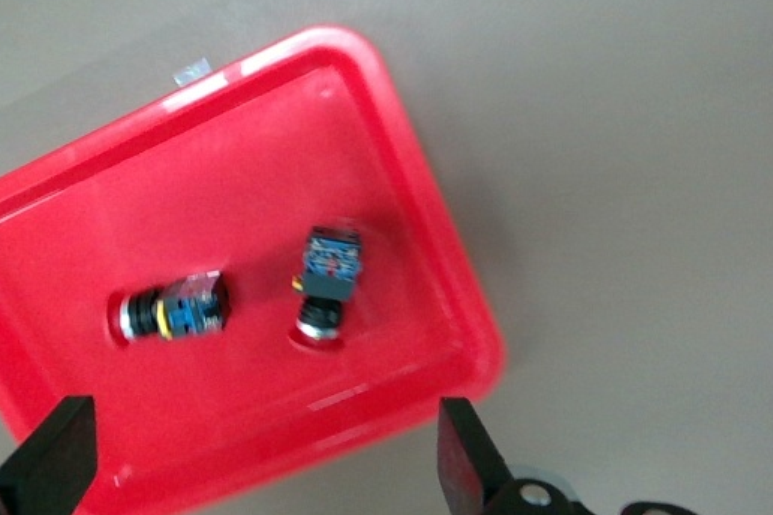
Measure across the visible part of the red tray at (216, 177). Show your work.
Physical span ≈ 25.9 cm
Edge pixels: (123, 117), (285, 473)
Apparent span = √((285 − 123)² + (473 − 117)²) = 391 px
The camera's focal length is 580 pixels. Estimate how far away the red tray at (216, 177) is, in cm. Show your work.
Depth = focal length × physical span ÷ apparent span = 580 × 25.9 ÷ 391 = 38.4 cm
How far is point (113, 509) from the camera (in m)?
0.42
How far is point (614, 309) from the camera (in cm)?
39.2
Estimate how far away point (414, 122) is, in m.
0.37
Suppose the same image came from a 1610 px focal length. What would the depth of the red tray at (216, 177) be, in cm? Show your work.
Depth = focal length × physical span ÷ apparent span = 1610 × 25.9 ÷ 391 = 106.6 cm
